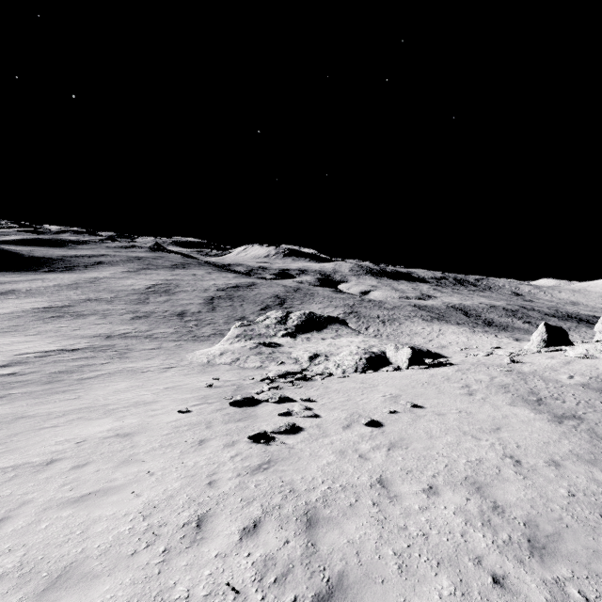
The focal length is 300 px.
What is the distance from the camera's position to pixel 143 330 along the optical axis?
147 ft

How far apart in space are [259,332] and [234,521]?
36.7 m

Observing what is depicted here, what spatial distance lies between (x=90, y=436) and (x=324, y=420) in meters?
8.43

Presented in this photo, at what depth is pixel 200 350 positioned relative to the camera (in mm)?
35000

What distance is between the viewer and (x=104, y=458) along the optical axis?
8.93m

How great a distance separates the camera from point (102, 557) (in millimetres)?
5094

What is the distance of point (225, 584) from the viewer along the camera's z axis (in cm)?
445

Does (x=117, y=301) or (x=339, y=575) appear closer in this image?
(x=339, y=575)

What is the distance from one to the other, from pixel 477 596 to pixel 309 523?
2815 millimetres

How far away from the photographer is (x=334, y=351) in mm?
32969

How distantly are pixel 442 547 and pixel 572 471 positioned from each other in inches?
207

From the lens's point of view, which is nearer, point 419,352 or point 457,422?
point 457,422

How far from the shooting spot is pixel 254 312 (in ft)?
221

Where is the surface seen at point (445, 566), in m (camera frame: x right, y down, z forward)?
(2.35, 4.33, 4.90)

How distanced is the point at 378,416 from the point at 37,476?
35.7 feet

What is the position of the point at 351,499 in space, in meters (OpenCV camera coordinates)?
(1.11, 4.36, 6.62)

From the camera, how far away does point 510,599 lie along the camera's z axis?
4352mm

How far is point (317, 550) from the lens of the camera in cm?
518

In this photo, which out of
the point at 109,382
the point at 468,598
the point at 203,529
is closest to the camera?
the point at 468,598

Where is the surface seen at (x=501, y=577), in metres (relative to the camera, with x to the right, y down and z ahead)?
(3.15, 4.33, 4.72)

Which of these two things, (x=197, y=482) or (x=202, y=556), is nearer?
(x=202, y=556)

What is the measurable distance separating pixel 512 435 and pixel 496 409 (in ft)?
9.31

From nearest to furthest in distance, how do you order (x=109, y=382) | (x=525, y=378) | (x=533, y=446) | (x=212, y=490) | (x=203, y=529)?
1. (x=203, y=529)
2. (x=212, y=490)
3. (x=533, y=446)
4. (x=525, y=378)
5. (x=109, y=382)
